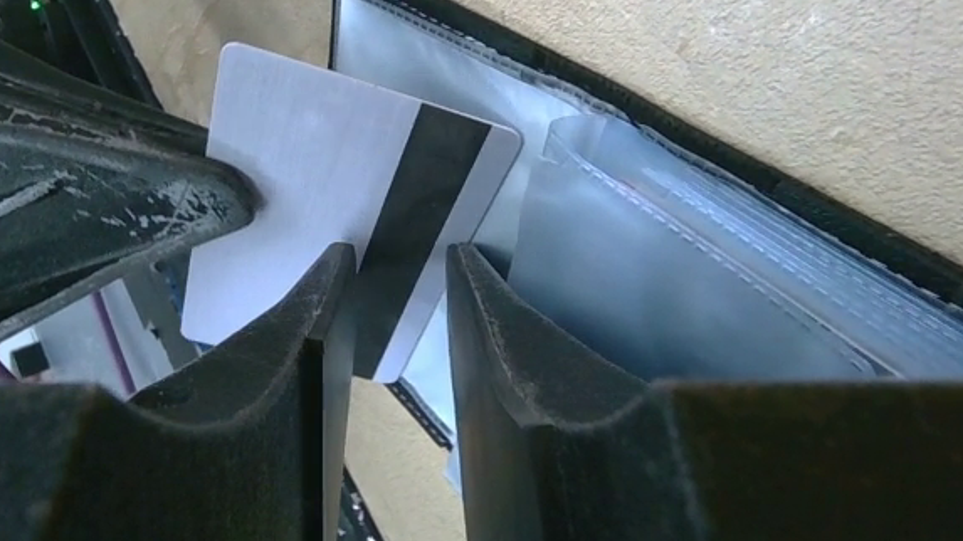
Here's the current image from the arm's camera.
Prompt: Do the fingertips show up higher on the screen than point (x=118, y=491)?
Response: Yes.

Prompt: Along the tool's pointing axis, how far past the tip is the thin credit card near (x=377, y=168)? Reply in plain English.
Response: The axial distance from the jaws to the thin credit card near (x=377, y=168) is 0.8 centimeters.

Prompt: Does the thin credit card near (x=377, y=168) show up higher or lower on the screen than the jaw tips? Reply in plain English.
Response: The thin credit card near (x=377, y=168) is higher in the camera image.

